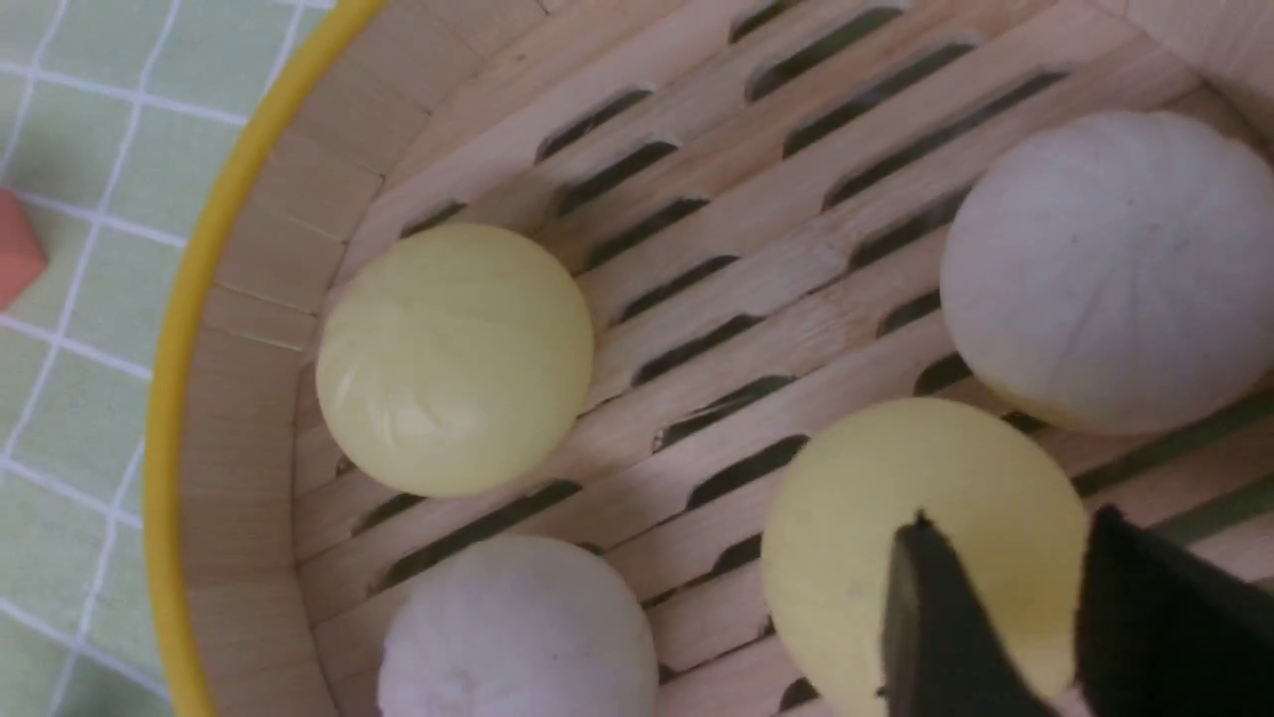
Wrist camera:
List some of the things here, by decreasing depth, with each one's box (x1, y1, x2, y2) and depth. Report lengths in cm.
red plastic block: [0, 189, 47, 311]; 26.8 cm
bamboo steamer basket: [145, 0, 1274, 717]; 18.7 cm
yellow bun: [317, 224, 593, 497]; 16.9 cm
yellow bun: [761, 399, 1087, 717]; 13.3 cm

